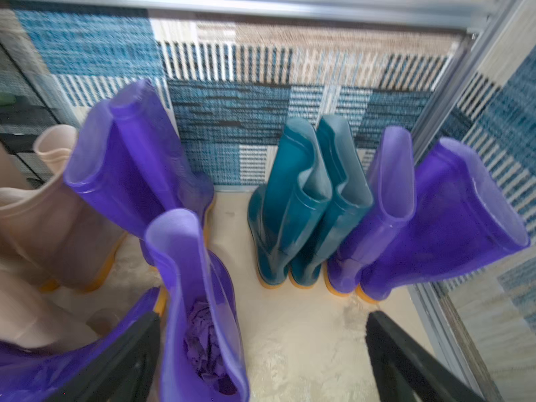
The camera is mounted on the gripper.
Would turning the camera right swing it away from or toward the beige boot seen at <53, 228>?
Away from.
In the camera's view, should the gripper head left or right to get from the teal boot seen at <304, 176> to the beige boot seen at <53, 228>?
Left.
